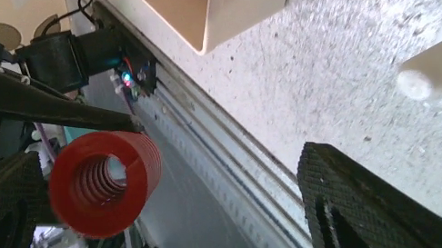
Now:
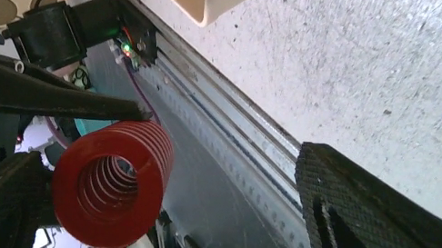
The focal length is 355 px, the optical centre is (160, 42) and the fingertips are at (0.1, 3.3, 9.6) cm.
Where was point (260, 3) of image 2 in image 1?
[254, 37]
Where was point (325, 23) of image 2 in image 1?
[311, 56]
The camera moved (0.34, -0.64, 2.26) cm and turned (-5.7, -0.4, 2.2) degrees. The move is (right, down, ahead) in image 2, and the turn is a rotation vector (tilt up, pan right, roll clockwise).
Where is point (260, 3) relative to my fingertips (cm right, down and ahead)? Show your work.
Match in image 1: (254, 37)
Lens distortion: small
Corrected for the turn = (254, 37) rotated by (5.7, 0.4, -2.2) degrees = (256, -2)
Shift in y = -2 - 3 = -5 px, too small to triangulate
Estimated depth ~ 24.6 cm
Right of the camera = (x - centre x) * depth / focal length = (260 - 160) * 24.6 / 355 = 6.9 cm
Down from the camera = (y - centre y) * depth / focal length = (3 - 42) * 24.6 / 355 = -2.7 cm
Offset = (right, down, depth) - fingertips = (6.9, -2.7, 24.6) - (0.1, 3.3, 9.6) = (6.8, -6.0, 15.0) cm
Between the fingers? no
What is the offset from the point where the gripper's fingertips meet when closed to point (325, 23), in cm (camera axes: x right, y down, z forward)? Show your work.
Match in image 1: (311, 56)
Lens distortion: small
Corrected for the turn = (311, 56) rotated by (5.7, 0.4, -2.2) degrees = (314, 15)
Shift in x = 314 - 325 = -11 px
Pixels from centre = 314 - 160 = 154 px
Depth = (focal length * move right - pixels from centre * move ahead) / shift = (355 * 0.34 - 154 * 2.26) / (-11) = (120.7 - 348.04) / (-11) = -227.34 / (-11) = 20.7 cm
Right of the camera ~ 9.7 cm
Down from the camera ~ -1.2 cm
Offset = (right, down, depth) - fingertips = (9.7, -1.2, 20.7) - (0.1, 3.3, 9.6) = (9.6, -4.5, 11.1) cm
Between the fingers? no
